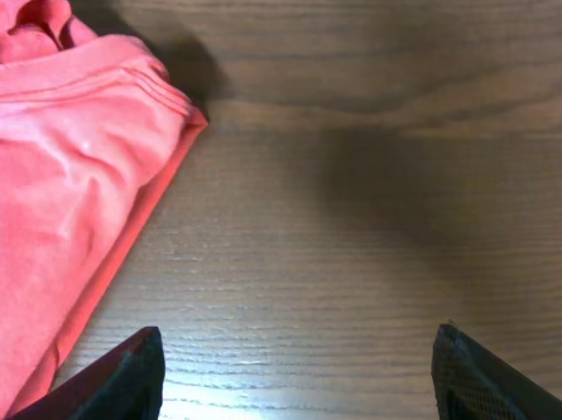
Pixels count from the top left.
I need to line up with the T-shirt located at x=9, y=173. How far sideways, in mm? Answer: Just about 155 mm left.
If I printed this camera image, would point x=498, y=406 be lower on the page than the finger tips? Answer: Yes.
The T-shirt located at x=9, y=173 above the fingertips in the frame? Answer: Yes.
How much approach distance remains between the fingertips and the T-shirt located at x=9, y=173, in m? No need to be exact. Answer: About 0.13 m.
